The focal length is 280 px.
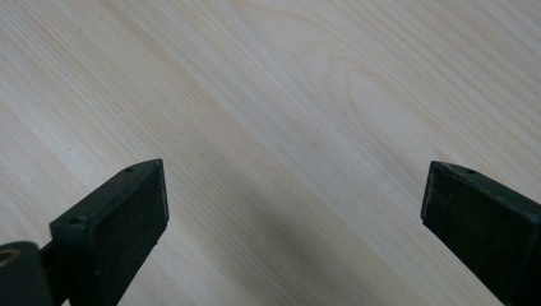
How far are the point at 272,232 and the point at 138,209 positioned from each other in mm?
81

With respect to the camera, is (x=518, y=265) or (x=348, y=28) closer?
(x=518, y=265)

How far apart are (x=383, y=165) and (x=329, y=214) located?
0.137ft

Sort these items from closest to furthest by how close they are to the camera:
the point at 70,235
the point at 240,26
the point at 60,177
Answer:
1. the point at 70,235
2. the point at 60,177
3. the point at 240,26

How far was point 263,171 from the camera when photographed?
5.85 inches

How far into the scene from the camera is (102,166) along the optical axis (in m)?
0.142

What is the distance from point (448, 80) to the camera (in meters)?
0.169

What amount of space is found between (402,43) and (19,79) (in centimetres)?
21.9

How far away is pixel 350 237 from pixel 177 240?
88 millimetres

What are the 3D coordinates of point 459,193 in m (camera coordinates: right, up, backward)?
(0.053, -0.011, -0.077)

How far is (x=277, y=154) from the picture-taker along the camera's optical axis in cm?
15.1

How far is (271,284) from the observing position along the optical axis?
0.451 feet

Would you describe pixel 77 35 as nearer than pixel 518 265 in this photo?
No

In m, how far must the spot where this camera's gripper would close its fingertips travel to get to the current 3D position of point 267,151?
0.041

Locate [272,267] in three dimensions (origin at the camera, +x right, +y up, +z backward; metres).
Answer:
(0.001, -0.058, -0.139)

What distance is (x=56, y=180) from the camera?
0.139m

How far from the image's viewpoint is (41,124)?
0.471 ft

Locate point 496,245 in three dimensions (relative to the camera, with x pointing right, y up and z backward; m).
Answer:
(0.055, -0.022, -0.067)

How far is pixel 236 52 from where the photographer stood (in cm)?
16.1

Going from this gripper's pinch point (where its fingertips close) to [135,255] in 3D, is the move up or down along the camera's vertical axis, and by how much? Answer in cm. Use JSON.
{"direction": "down", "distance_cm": 2.2}

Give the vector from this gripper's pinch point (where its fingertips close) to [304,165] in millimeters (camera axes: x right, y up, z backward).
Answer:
(10, 0, -39)

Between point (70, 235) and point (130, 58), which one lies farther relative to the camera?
point (130, 58)

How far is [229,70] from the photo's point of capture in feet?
0.519

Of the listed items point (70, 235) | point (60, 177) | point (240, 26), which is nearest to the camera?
point (70, 235)

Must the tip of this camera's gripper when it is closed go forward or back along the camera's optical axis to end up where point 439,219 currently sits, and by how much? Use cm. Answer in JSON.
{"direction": "back", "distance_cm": 2.6}

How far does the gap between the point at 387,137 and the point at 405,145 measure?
0.037ft

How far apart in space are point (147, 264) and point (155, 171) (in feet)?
0.243
